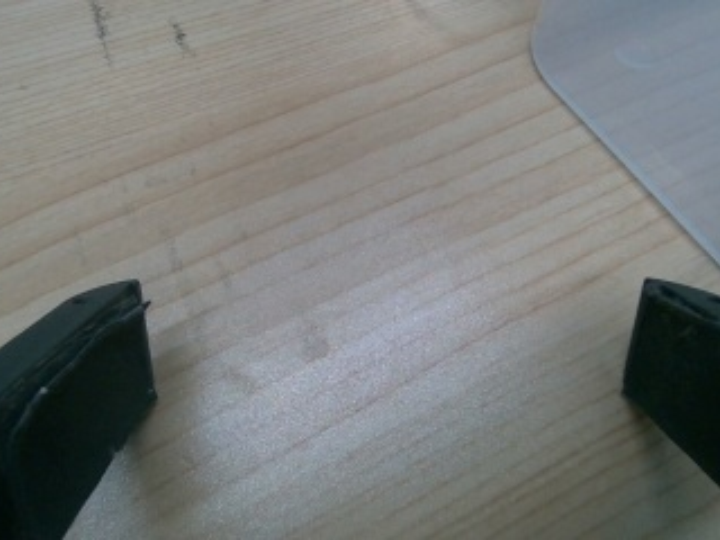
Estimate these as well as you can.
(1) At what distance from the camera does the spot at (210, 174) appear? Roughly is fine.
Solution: ~12 centimeters
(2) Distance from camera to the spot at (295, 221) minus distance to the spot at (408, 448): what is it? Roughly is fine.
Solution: ~2 centimeters
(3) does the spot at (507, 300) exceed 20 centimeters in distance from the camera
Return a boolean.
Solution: false
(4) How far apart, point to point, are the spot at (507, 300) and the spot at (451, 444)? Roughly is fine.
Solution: ~3 centimeters
